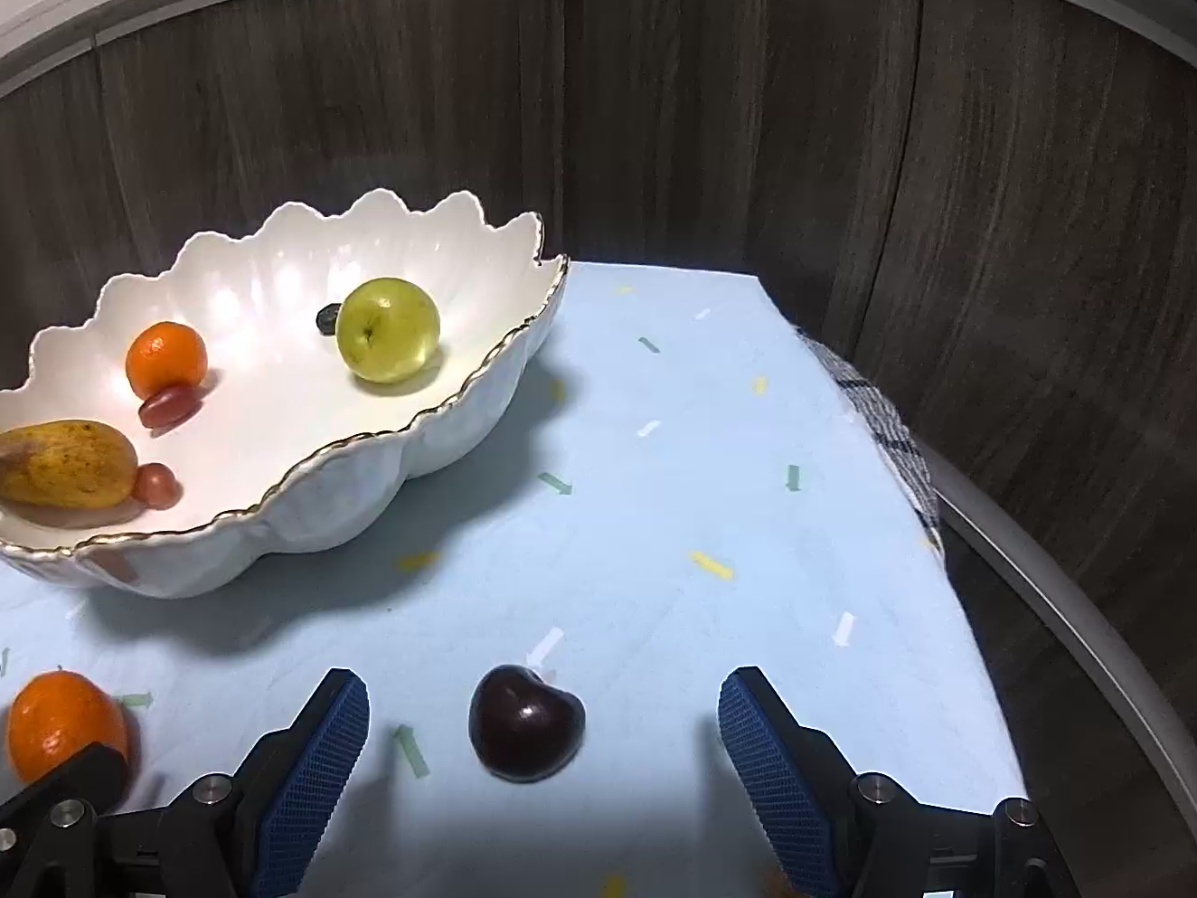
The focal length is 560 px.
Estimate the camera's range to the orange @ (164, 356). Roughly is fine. 0.22 metres
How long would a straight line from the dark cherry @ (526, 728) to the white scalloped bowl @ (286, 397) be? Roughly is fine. 0.20 metres
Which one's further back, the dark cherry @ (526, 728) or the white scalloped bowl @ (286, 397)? The white scalloped bowl
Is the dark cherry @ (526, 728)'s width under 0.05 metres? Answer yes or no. Yes
